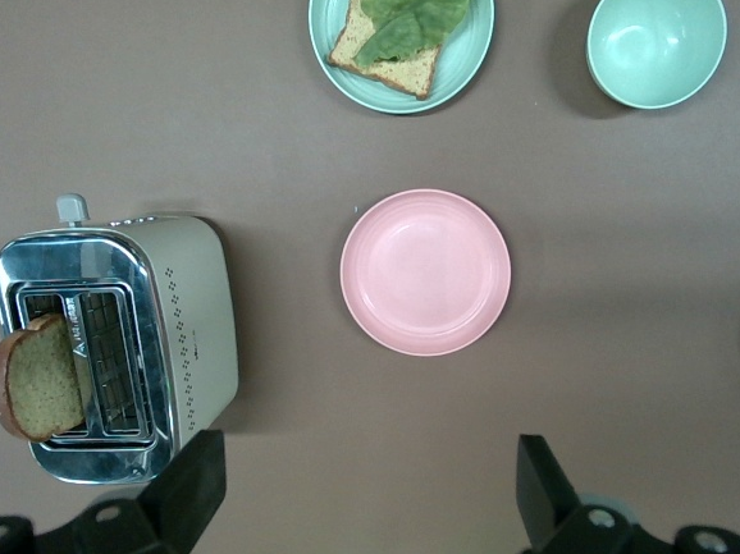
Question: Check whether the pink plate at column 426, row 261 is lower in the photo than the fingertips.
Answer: no

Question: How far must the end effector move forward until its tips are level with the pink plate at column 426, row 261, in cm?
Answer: 44.0 cm

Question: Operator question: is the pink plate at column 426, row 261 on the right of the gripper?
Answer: yes

